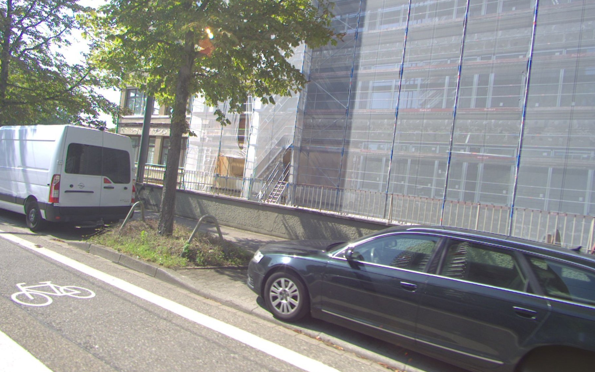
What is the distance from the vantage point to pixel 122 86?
350 inches

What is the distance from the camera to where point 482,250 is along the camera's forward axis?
3346 millimetres

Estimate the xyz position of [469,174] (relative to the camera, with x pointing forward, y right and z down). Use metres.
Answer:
(14.23, 7.50, -0.48)

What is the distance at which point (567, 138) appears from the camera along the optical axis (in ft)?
45.8

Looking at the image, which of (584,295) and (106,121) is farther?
(106,121)

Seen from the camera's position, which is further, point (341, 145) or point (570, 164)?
point (341, 145)

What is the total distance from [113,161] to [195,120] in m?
15.5

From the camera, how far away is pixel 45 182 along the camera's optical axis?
23.7 ft

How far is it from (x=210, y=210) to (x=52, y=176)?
5.01 meters

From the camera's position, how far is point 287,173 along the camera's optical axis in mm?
20845

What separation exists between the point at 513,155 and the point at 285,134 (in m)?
12.4

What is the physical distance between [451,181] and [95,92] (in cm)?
1560

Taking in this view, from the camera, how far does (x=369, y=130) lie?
18270mm

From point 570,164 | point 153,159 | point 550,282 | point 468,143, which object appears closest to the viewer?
point 550,282

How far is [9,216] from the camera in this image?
358 inches

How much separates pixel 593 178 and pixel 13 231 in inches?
768

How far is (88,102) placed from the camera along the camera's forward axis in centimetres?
1255

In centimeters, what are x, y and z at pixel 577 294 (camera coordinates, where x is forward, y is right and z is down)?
(300, 258, 96)

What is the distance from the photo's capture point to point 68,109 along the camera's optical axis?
12020mm

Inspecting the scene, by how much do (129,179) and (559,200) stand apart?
1512 centimetres

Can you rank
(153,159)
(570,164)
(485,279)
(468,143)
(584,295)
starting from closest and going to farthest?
(584,295) → (485,279) → (570,164) → (468,143) → (153,159)

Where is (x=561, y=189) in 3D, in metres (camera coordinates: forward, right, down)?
(12.63, 10.18, 0.13)

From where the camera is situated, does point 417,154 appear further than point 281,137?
No
